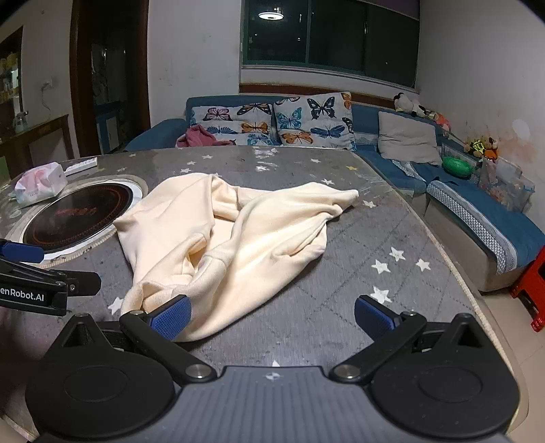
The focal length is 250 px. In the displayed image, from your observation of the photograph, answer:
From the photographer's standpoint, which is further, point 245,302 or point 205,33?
point 205,33

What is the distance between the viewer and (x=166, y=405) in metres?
0.041

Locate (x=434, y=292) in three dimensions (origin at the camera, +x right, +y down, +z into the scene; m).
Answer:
(0.179, 0.062, 0.233)

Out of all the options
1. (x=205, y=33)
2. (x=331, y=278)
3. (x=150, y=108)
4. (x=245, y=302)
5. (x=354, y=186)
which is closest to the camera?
(x=245, y=302)

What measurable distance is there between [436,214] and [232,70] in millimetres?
1833

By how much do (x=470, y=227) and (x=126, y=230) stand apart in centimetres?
147.1

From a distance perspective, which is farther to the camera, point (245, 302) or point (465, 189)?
point (465, 189)

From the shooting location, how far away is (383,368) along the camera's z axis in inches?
2.11

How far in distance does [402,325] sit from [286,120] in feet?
6.120

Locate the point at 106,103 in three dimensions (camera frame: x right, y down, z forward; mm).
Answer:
(-2422, -1946, 2738)

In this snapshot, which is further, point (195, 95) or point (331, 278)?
point (195, 95)

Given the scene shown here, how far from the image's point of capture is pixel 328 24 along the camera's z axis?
193.9 cm

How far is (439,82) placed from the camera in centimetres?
186.6

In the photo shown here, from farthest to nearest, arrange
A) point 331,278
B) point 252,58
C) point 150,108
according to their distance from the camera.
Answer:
point 252,58 > point 150,108 > point 331,278

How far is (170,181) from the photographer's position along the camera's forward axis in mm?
372

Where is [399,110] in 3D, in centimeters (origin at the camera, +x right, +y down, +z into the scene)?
(114.1, -113.0, 187.2)

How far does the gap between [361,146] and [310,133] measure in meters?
0.477

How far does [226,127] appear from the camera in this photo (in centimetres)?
165.2

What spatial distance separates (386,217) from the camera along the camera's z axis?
35.8cm

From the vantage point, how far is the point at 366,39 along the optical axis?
2.024 m

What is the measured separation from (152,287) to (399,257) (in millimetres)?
268

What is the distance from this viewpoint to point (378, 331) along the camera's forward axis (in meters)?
0.094

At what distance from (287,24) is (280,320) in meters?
2.859
